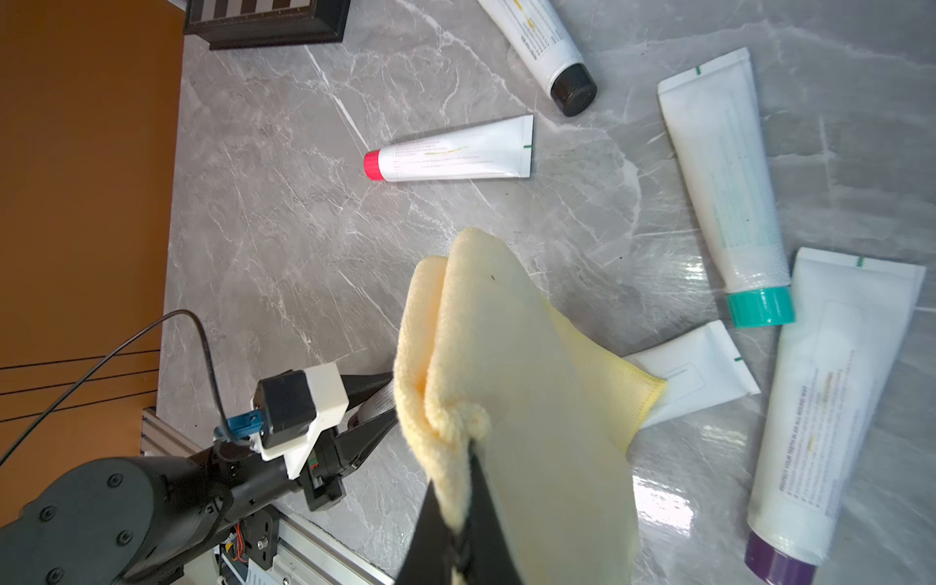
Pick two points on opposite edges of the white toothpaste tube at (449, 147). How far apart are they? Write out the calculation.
Actual size ≈ 15.0 cm
Edges: (374, 150), (531, 145)
Size in pixels = √((531 - 374)² + (150 - 145)²) = 157 px
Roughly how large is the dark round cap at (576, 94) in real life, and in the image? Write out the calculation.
Actual size ≈ 3.0 cm
Edges: (561, 72), (586, 107)
Size in pixels = √((586 - 561)² + (107 - 72)²) = 43 px
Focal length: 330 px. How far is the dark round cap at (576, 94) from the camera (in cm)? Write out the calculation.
Distance = focal length · actual size / size in pixels = 330 · 3.0 / 43 = 23.0 cm
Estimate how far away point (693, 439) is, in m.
0.216
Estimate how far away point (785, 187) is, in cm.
19.9
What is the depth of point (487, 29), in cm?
30.0
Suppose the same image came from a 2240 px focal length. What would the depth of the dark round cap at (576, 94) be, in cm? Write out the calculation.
Distance = focal length · actual size / size in pixels = 2240 · 3.0 / 43 = 156.3 cm
